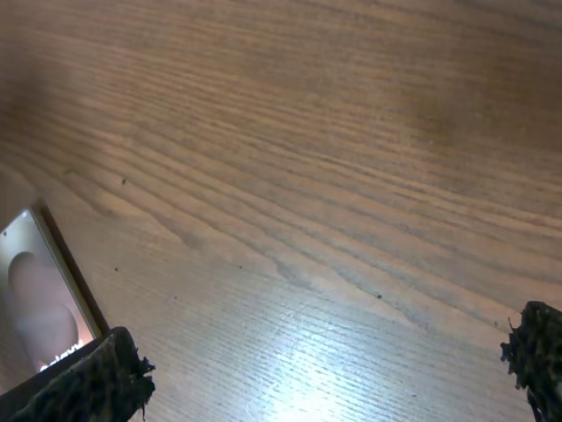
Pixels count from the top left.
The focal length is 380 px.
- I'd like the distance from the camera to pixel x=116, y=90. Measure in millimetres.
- About 329 mm.
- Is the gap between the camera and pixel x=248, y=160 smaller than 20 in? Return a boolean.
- True
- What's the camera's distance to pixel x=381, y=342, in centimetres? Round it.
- About 25 cm.
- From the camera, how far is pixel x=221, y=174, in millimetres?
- About 291 mm.
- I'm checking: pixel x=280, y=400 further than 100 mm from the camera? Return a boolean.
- True
